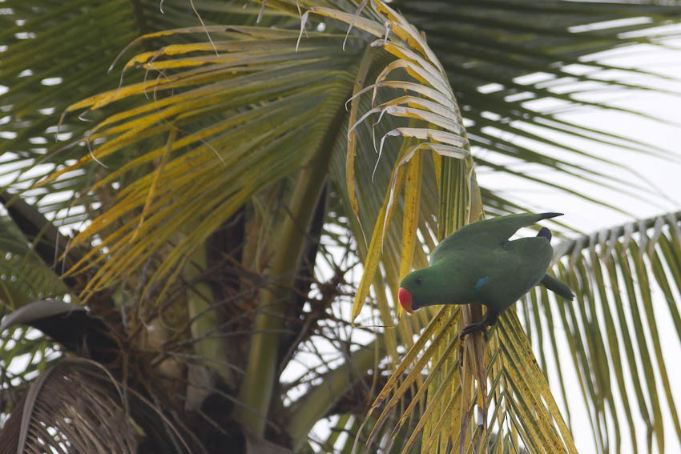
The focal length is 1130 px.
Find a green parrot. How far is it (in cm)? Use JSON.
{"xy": [485, 269], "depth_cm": 188.4}
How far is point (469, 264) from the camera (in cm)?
187.8
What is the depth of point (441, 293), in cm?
183.3
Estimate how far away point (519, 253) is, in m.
1.922
